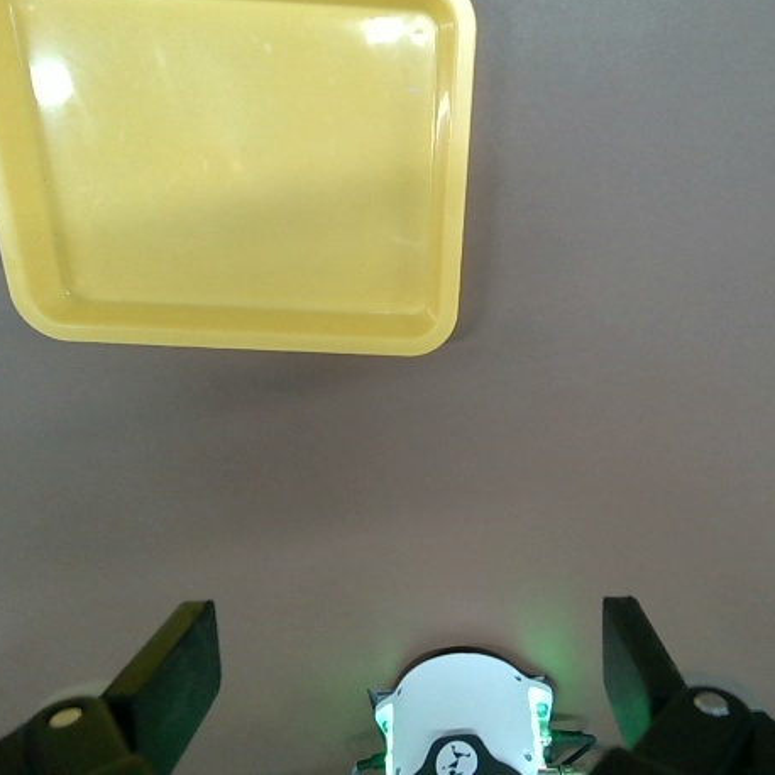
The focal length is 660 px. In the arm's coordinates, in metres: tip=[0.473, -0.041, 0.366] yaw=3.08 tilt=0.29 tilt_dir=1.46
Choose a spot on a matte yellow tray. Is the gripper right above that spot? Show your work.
Matte yellow tray: pixel (222, 148)
Spot straight below the gripper: (440, 265)
Offset right in the image ≈ -0.156 m
Offset up in the image ≈ 0.084 m
Image right, in the arm's axes = (cos(yaw), sin(yaw)) = (cos(3.08), sin(3.08)) = (-0.998, 0.062)
Image up, in the arm's axes = (-sin(yaw), cos(yaw)) = (-0.062, -0.998)
Move = offset right * image right + offset up * image up = -0.156 * (-0.998, 0.062) + 0.084 * (-0.062, -0.998) = (0.150, -0.094) m
New position = tip + move = (0.473, -0.041) + (0.150, -0.094) = (0.623, -0.135) m
Distance to move = sqrt(0.150^2 + (-0.094)^2) = 0.177 m
Lined up (within 0.02 m)? 0.177 >= 0.02, so no
